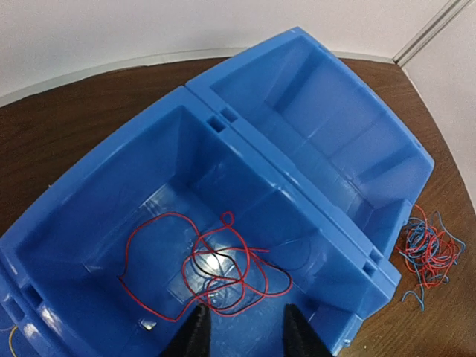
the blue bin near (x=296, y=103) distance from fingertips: 24.4 centimeters
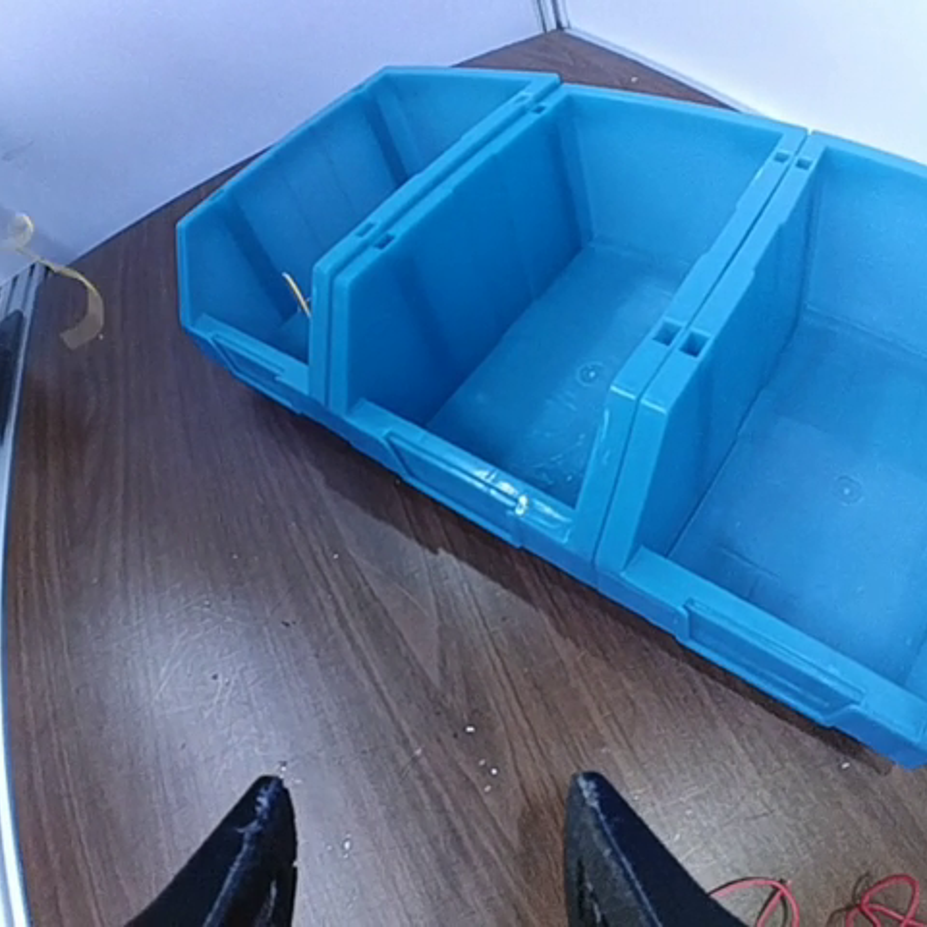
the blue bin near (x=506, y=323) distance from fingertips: 32.6 centimeters
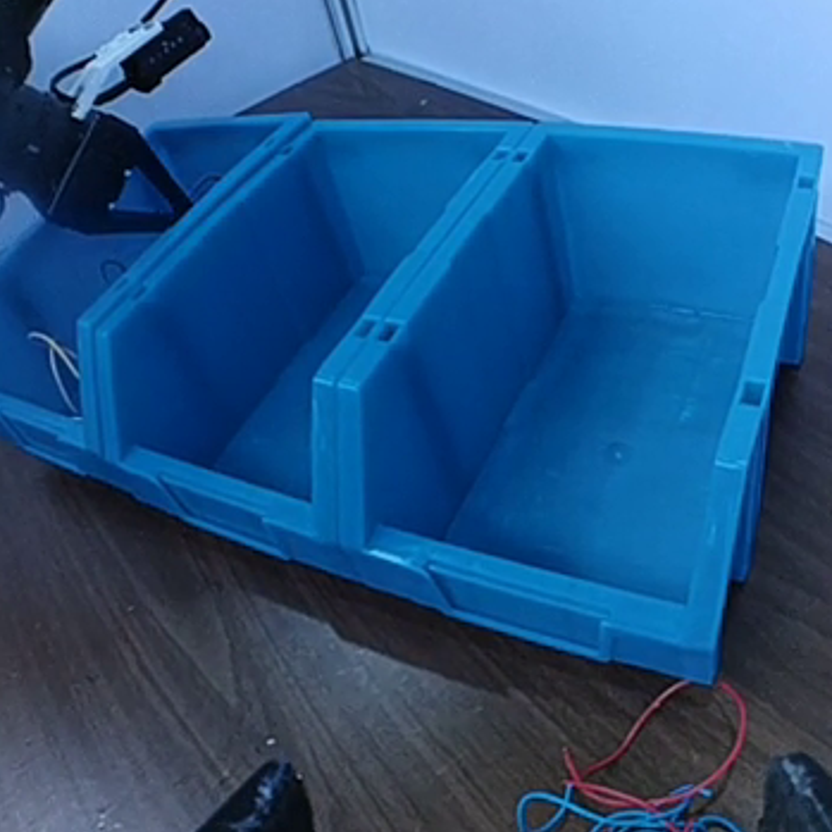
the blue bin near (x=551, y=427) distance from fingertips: 32.0 centimeters
